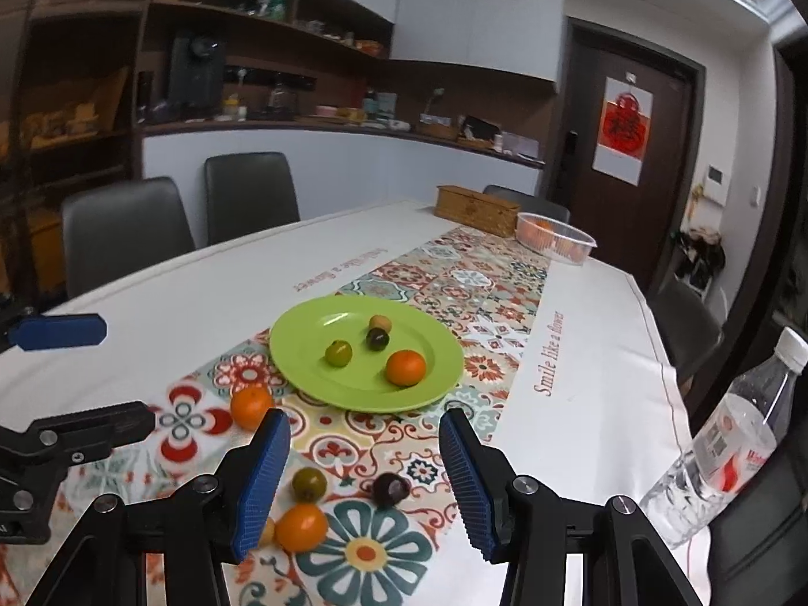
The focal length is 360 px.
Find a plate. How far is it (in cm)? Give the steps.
Pixel: (303, 332)
Opposite edges: (270, 337), (461, 371)
Apparent span = sqrt((461 - 270)**2 + (371 - 337)**2) = 194 px
Physical span ~ 21.3 cm
Depth = focal length * physical span / apparent span = 360 * 21.3 / 194 = 39.5 cm
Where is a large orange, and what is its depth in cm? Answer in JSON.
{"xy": [300, 527], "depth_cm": 19.7}
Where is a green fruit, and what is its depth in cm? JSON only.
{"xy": [309, 483], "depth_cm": 23.2}
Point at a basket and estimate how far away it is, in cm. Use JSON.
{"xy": [559, 241], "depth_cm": 84.4}
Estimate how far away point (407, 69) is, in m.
1.94
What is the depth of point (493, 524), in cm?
6.9
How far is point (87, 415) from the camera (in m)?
0.10
